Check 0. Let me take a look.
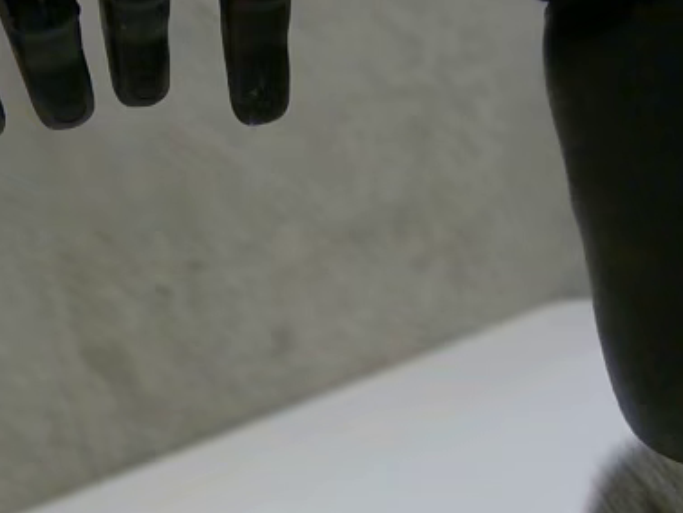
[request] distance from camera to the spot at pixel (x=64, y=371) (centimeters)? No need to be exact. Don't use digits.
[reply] Fifty-nine centimetres.
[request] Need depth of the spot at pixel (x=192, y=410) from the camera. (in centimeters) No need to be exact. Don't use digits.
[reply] Sixty-six centimetres.
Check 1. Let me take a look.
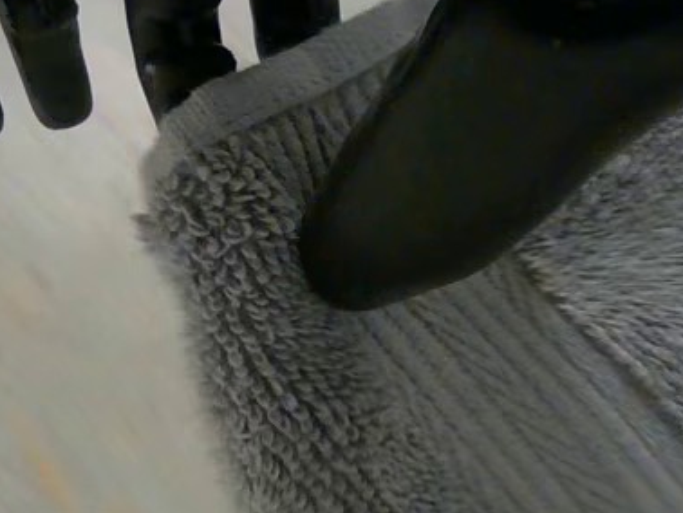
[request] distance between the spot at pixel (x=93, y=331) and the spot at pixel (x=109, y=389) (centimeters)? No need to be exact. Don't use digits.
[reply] Five centimetres.
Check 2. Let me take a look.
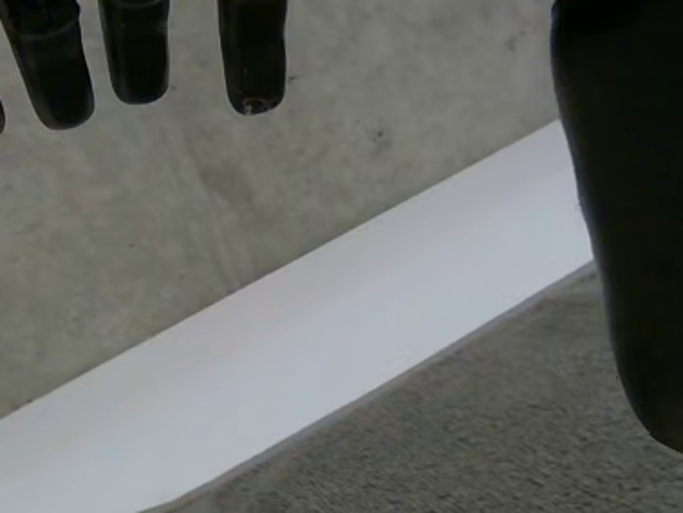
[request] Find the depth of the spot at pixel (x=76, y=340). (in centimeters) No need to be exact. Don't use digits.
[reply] Sixty-three centimetres.
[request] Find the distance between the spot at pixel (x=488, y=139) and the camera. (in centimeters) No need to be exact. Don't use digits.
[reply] Eighty-four centimetres.
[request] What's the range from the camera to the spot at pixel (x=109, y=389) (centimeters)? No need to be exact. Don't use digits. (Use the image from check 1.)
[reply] Fifty-four centimetres.
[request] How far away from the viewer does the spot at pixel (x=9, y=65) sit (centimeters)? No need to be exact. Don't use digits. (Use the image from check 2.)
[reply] Fifty-nine centimetres.
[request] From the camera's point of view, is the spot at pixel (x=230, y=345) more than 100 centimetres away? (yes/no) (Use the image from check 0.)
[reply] No.
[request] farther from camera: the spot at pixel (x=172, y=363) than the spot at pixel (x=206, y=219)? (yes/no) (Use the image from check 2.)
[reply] No.
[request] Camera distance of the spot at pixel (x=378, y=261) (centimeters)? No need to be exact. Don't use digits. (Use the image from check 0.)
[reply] Eighty centimetres.
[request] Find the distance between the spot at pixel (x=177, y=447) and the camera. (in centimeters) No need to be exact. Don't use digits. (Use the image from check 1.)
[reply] Fifty-two centimetres.
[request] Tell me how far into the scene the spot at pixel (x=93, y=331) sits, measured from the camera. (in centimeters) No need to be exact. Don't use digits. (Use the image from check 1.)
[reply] Fifty-five centimetres.
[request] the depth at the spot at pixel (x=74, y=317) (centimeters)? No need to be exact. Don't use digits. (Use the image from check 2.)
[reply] Sixty-three centimetres.
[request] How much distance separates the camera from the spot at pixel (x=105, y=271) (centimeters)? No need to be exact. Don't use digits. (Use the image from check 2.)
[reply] Sixty-four centimetres.
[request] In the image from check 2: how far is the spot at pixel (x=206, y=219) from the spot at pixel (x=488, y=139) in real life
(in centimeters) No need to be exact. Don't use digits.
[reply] Thirty-five centimetres.
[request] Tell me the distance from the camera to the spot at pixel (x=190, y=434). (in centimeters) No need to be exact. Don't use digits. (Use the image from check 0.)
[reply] Sixty-six centimetres.
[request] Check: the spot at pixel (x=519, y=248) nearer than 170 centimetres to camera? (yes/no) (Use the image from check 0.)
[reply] Yes.
